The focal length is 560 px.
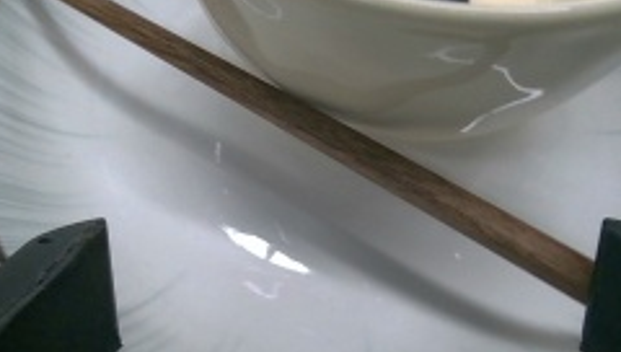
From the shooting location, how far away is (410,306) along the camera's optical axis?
0.411 feet

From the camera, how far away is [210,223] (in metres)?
0.135

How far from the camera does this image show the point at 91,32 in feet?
0.500

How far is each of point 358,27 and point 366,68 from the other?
1.2 centimetres

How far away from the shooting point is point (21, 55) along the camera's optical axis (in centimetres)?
13.6

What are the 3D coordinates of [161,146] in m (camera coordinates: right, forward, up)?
(-0.038, 0.145, 0.007)

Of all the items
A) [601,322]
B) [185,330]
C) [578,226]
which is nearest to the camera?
[601,322]

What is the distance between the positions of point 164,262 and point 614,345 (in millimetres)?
90

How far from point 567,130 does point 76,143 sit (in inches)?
4.96

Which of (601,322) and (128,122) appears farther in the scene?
(128,122)

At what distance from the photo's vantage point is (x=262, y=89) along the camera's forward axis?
0.401ft

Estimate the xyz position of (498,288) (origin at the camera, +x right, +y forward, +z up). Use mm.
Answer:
(43, 128, -26)

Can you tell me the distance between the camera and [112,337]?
0.095 metres

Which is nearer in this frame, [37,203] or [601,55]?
[601,55]

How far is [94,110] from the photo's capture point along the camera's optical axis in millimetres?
145

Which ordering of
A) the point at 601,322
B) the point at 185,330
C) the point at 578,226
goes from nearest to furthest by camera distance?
the point at 601,322 → the point at 185,330 → the point at 578,226

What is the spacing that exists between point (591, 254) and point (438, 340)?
0.139ft

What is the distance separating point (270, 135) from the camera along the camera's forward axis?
14.8cm

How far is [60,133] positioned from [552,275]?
0.371 ft

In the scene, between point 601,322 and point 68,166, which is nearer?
point 601,322

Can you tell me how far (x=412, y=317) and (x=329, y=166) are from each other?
43 millimetres

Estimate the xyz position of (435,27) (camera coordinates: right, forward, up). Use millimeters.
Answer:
(17, 80, 21)

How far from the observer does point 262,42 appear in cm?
10.5
